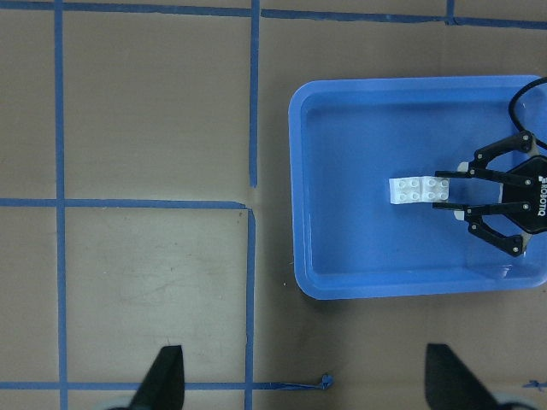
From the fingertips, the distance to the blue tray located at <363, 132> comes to 39.2 centimeters.
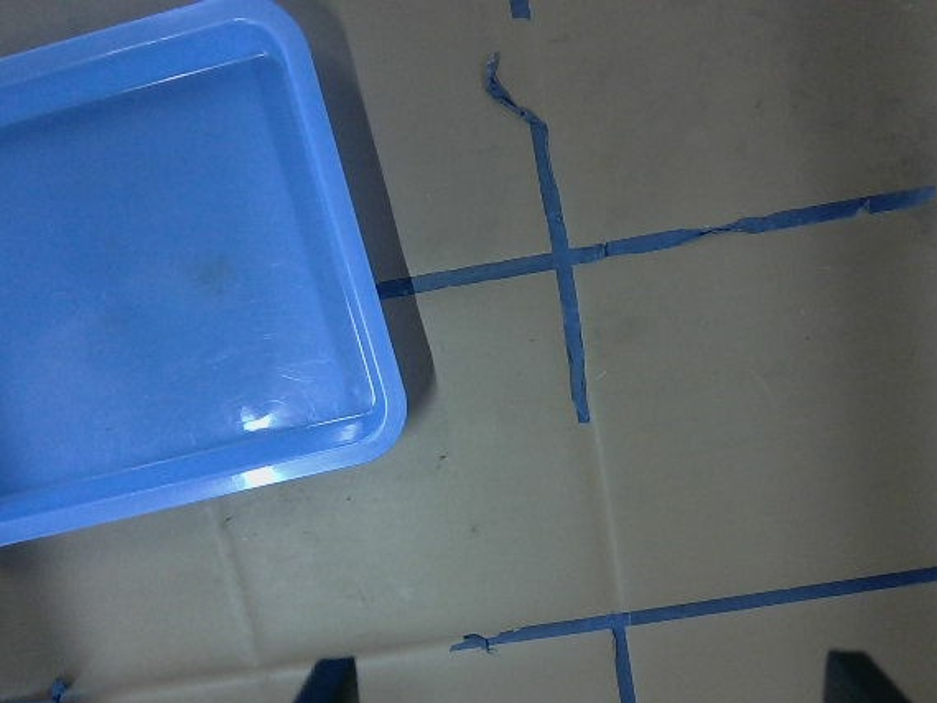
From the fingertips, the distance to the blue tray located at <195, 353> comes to 39.1 centimeters.
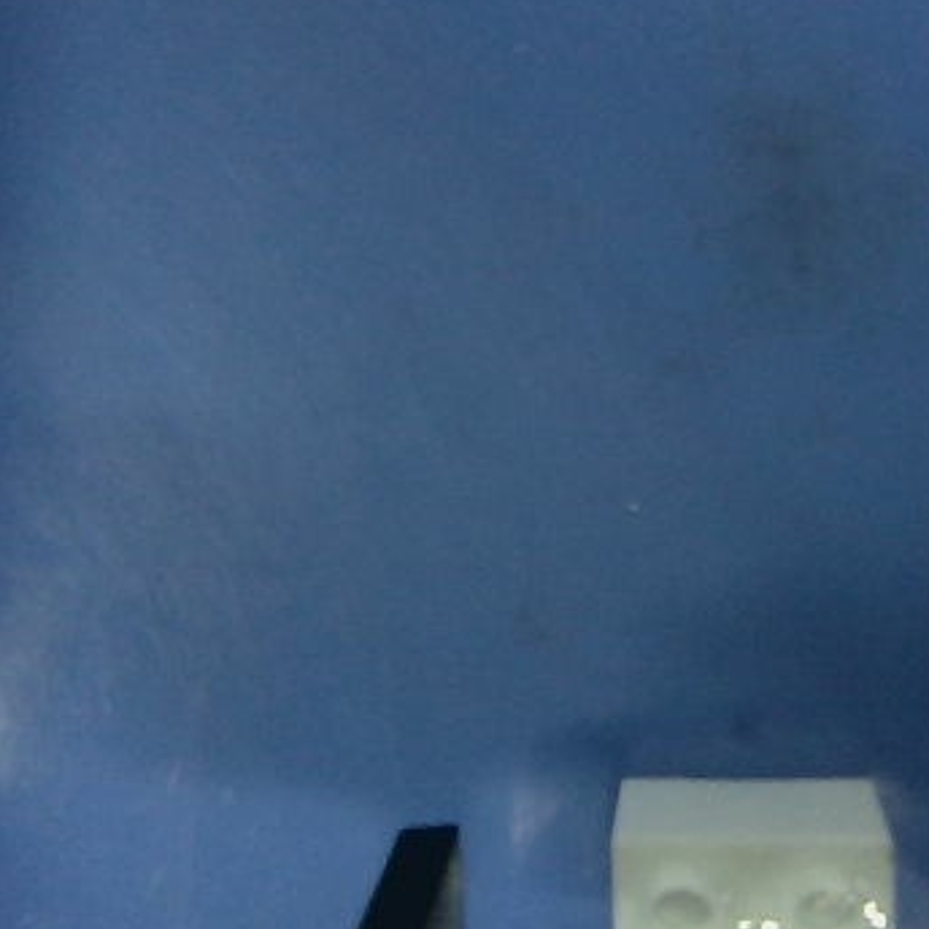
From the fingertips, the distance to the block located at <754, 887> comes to 1.6 centimeters.
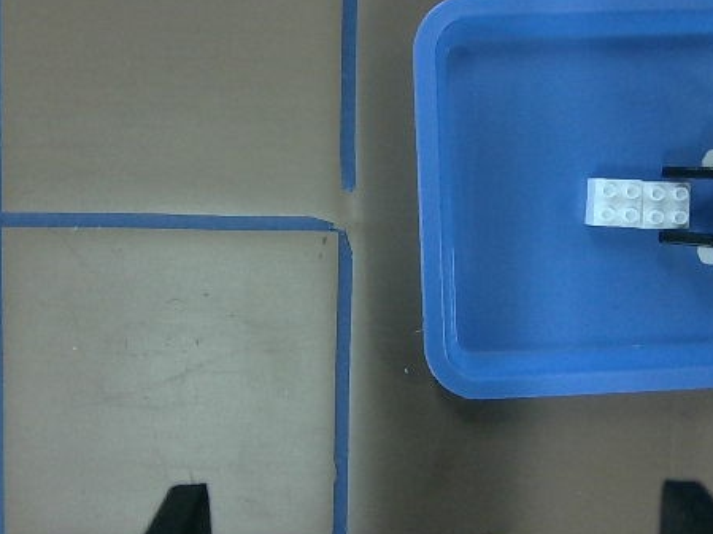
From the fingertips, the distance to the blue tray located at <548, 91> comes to 39.5 centimeters.
